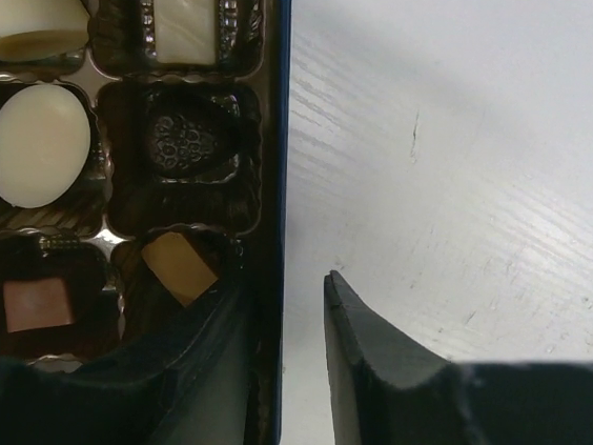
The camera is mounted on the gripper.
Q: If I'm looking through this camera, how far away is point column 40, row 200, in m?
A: 0.132 m
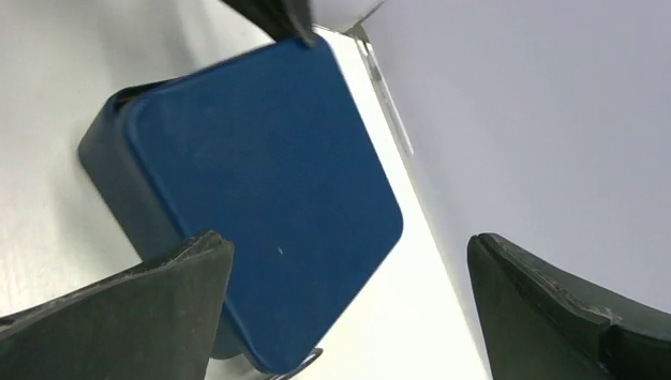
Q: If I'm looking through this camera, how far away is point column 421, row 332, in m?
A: 0.452 m
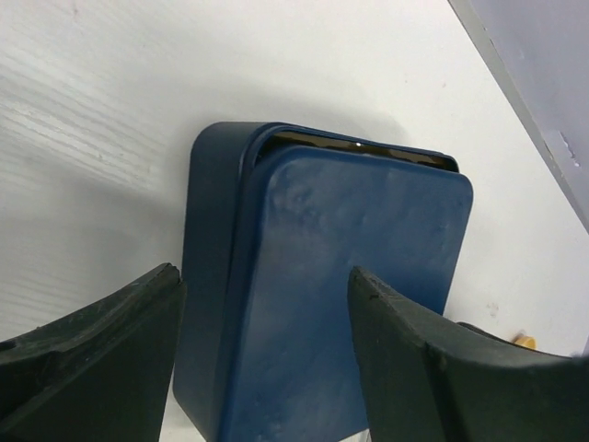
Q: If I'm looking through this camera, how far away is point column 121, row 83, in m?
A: 0.192 m
